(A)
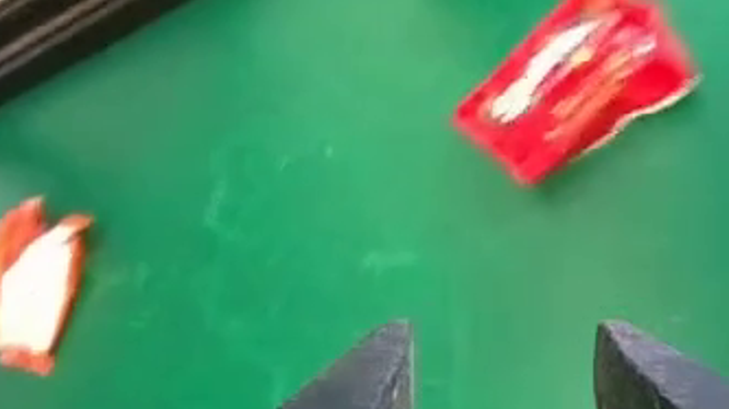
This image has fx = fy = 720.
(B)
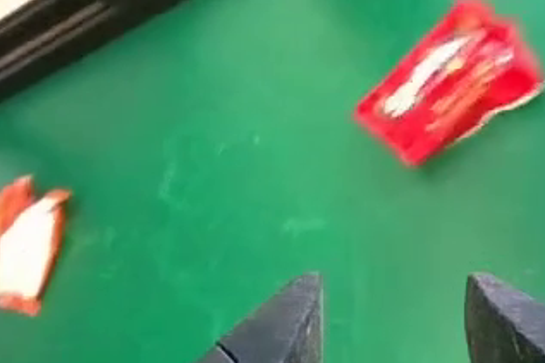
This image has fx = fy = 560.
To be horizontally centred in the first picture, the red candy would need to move left.
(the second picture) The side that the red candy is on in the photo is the right.
